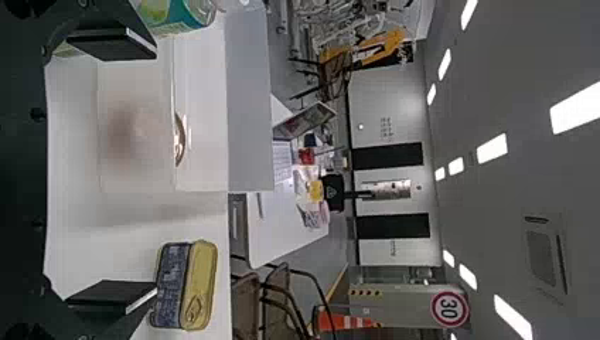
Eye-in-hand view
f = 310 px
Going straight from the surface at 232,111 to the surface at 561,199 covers 3.48 m.
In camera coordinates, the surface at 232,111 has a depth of 0.56 m.
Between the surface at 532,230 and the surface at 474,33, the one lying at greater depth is the surface at 474,33.
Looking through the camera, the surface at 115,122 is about 0.29 m away.
